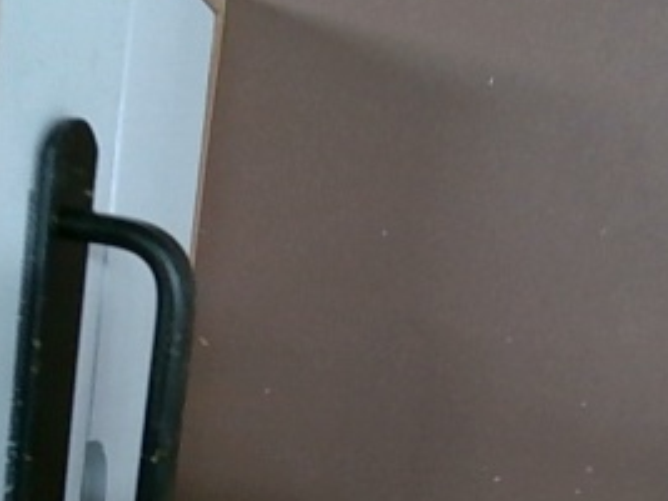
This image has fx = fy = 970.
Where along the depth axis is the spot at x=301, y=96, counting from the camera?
Approximately 38.5 cm.
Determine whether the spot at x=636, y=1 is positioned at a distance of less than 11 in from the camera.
No
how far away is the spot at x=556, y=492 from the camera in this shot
37.6 cm, roughly.
